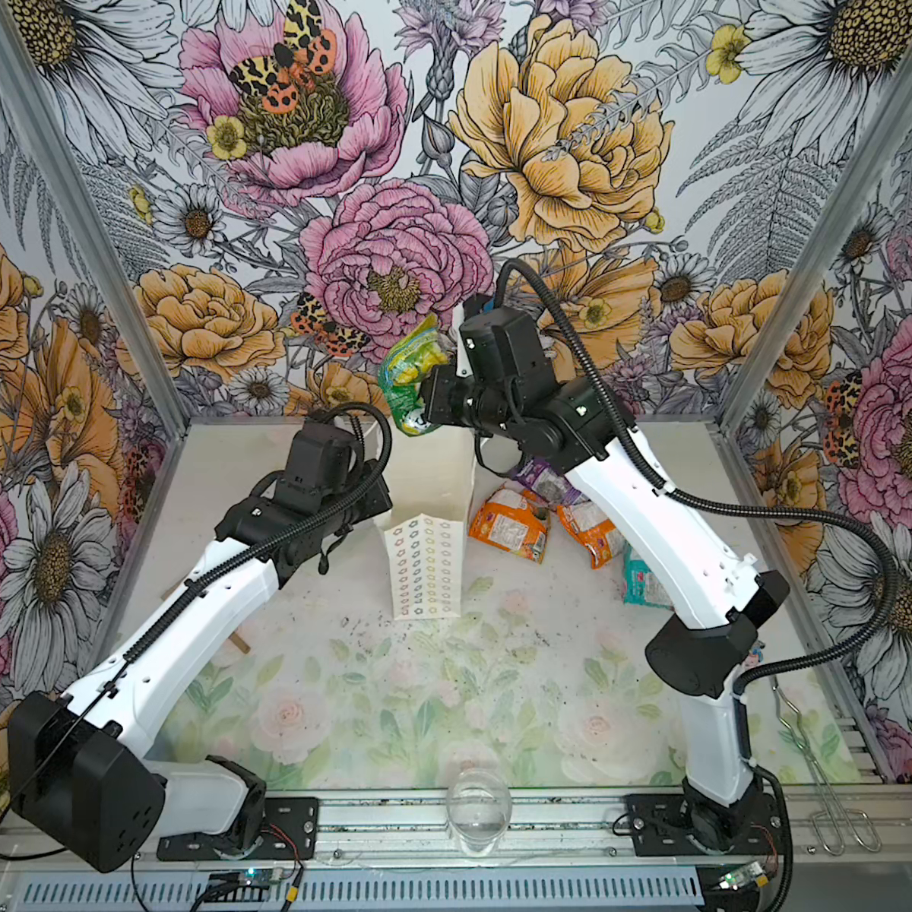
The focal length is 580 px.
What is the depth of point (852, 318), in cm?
91.9
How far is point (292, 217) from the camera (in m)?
0.941
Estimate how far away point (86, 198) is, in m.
0.899
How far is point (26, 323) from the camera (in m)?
0.808
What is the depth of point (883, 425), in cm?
86.0
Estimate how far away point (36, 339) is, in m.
0.831
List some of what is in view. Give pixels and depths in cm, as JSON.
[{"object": "metal tongs", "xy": [827, 826], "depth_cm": 76.4}, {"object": "clear plastic cup", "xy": [479, 803], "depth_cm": 78.6}, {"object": "aluminium front rail", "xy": [821, 822], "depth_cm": 77.2}]
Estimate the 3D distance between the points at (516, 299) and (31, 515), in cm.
85.0
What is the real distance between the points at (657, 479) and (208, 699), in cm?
72.6
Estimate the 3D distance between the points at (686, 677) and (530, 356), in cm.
33.0
